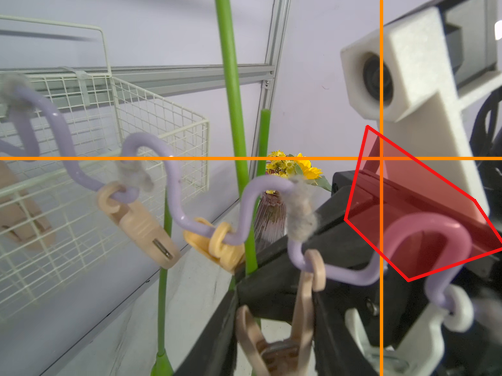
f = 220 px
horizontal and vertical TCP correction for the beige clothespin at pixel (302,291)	right: 9 mm, then up: 15 mm
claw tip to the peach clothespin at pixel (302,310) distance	18 mm
